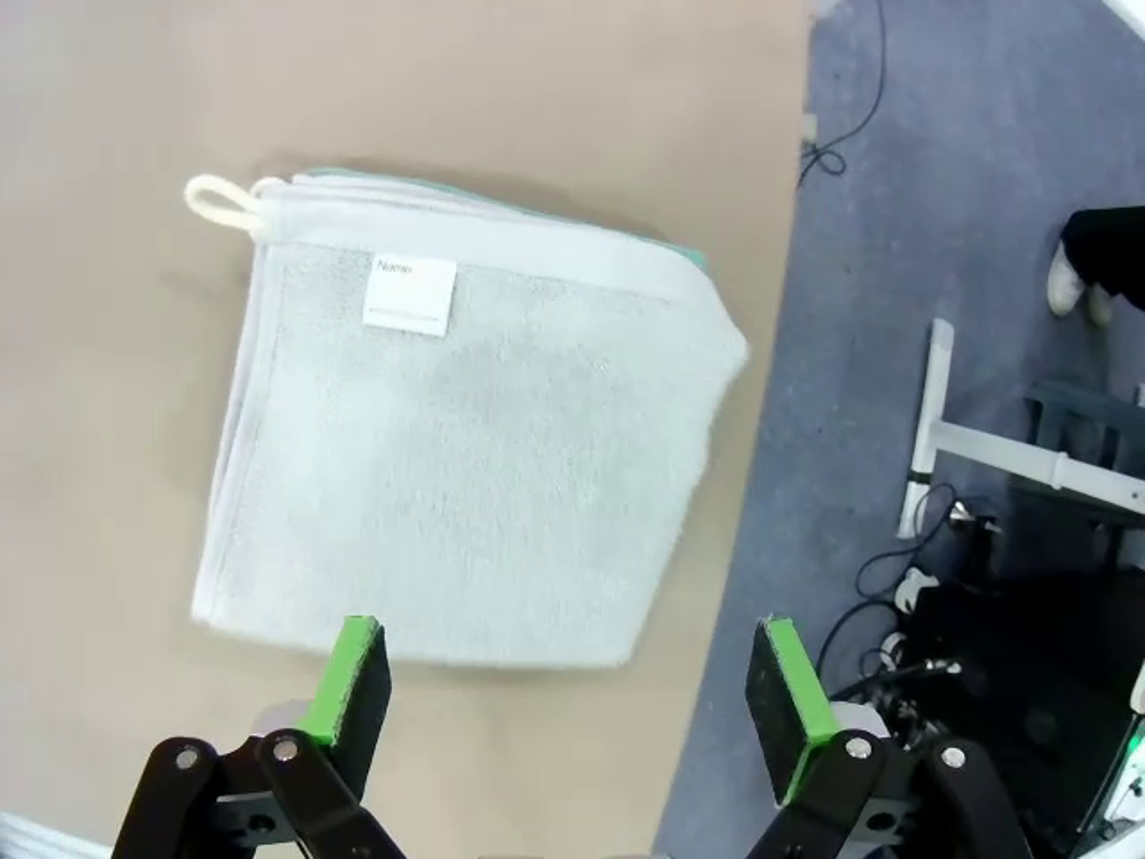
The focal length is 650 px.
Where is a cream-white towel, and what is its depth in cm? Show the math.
Position in the image: (467, 412)
Endpoints: (430, 661), (473, 195)
Size in the image = sqrt((473 - 430)**2 + (661 - 195)**2) = 468 px
True size ~ 19.0 cm
Distance from the camera = focal length * true size / size in the image = 650 * 19.0 / 468 = 26.4 cm
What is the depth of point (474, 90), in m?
0.25
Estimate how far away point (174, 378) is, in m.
0.25
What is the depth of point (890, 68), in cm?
117.4
